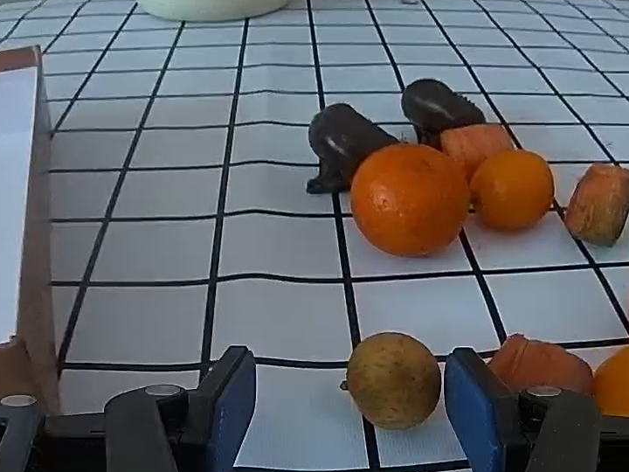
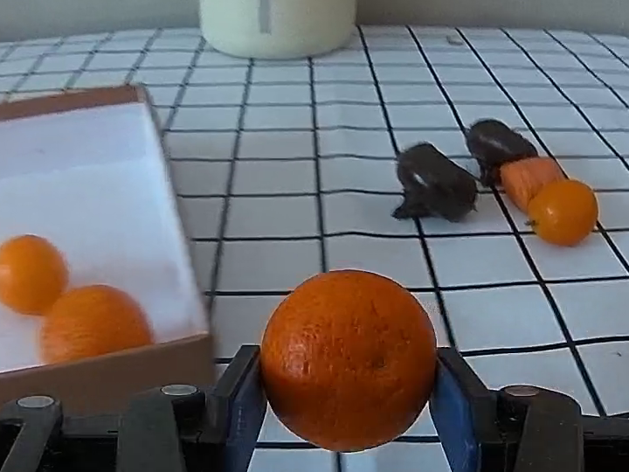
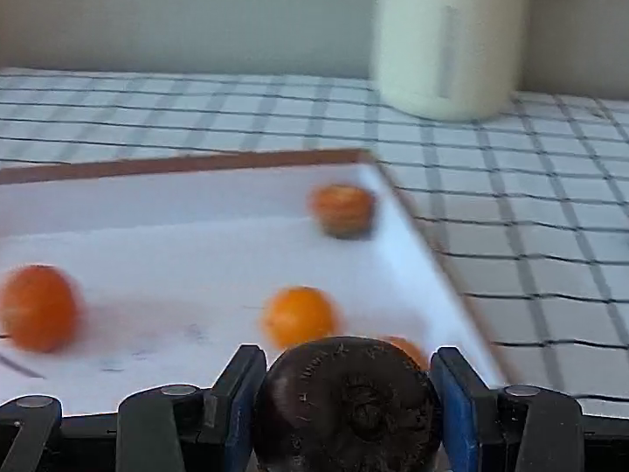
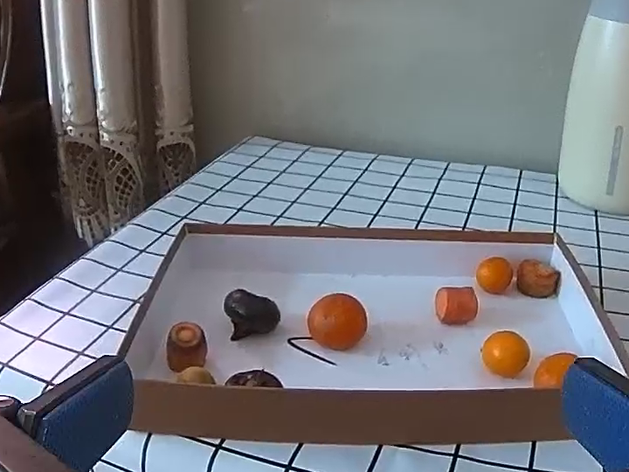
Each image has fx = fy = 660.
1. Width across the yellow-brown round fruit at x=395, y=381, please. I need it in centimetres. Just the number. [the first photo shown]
2.7
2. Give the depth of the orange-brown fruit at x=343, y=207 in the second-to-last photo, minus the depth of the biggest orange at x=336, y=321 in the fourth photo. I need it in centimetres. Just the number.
-8.2
